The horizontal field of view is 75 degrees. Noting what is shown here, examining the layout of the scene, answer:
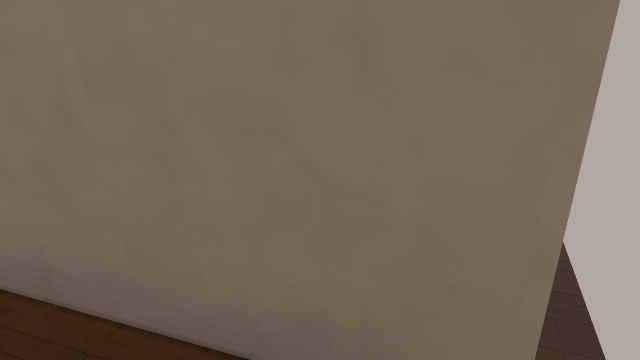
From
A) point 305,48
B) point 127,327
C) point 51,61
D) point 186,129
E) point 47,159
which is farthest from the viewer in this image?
point 127,327

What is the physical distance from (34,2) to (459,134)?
188.8 centimetres

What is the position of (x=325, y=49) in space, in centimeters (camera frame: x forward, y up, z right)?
(147.1, 46.2, 1.9)

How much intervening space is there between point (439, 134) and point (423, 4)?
42.6 cm

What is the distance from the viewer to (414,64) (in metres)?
1.388

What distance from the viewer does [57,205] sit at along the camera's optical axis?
2.274m

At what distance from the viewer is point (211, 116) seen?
1732 millimetres

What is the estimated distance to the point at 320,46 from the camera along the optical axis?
1.473 meters

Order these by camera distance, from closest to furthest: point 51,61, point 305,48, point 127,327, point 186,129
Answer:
point 305,48
point 186,129
point 51,61
point 127,327

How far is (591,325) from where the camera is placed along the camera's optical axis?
7.887 feet

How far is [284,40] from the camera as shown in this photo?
1.509m

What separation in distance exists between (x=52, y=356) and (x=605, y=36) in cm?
282.7

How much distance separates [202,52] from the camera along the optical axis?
1639 millimetres

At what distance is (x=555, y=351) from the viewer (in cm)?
222.4

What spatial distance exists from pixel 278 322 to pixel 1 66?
1.848m

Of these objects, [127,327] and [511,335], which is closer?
[511,335]

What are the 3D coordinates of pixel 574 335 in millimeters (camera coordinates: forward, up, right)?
(2332, -872, 1428)

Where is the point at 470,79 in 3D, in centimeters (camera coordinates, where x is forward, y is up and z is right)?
(134.7, 32.6, 48.8)

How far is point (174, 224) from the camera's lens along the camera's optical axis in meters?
2.027

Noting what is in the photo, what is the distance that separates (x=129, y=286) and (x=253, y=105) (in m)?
1.368

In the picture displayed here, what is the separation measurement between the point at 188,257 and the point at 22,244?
1.226m

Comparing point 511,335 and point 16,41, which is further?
point 16,41

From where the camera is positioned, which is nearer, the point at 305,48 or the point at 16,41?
the point at 305,48
